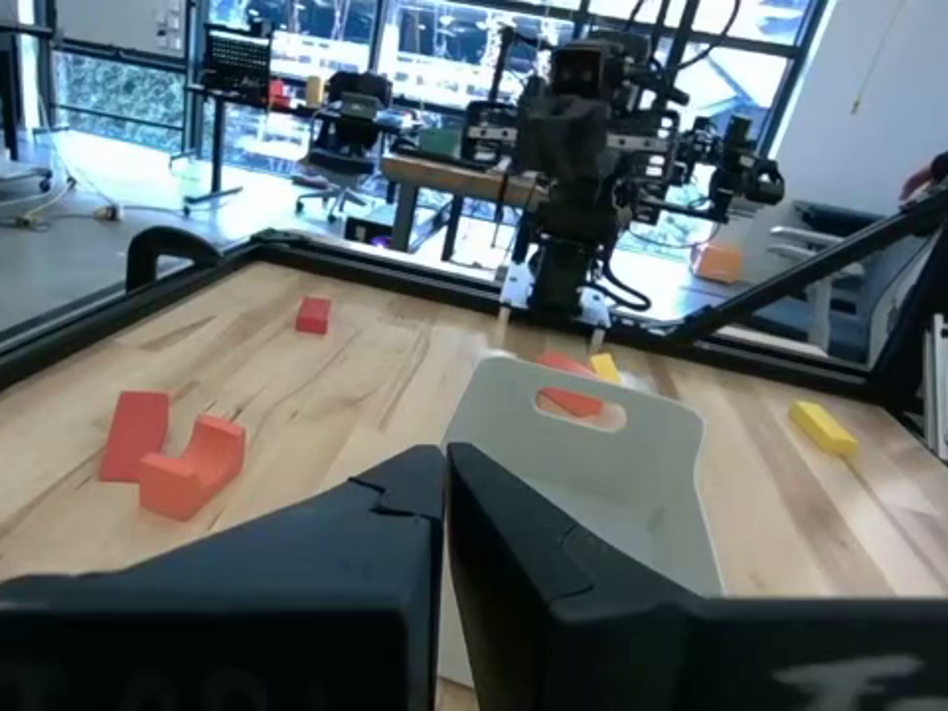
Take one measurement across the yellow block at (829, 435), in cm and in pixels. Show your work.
Actual span: about 6.8 cm
Endpoints: (796, 402), (849, 455)
Span in the image = sqrt((849 - 796)^2 + (455 - 402)^2) = 75 px
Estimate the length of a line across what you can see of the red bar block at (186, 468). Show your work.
Actual span: about 6.7 cm
Endpoints: (146, 507), (233, 424)
Span in the image = sqrt((233 - 146)^2 + (507 - 424)^2) = 120 px
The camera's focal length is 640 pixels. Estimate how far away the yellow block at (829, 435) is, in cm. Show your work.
Depth = focal length * actual span / span in the image = 640 * 6.8 / 75 = 58.0 cm
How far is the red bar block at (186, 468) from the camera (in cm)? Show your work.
Depth = focal length * actual span / span in the image = 640 * 6.7 / 120 = 35.7 cm
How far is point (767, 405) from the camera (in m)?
0.63
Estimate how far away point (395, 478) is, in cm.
8.9
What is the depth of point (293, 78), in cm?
411.0
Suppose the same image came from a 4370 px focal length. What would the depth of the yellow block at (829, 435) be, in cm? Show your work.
Depth = focal length * actual span / span in the image = 4370 * 6.8 / 75 = 396.2 cm
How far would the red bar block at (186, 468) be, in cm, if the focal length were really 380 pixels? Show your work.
Depth = focal length * actual span / span in the image = 380 * 6.7 / 120 = 21.2 cm
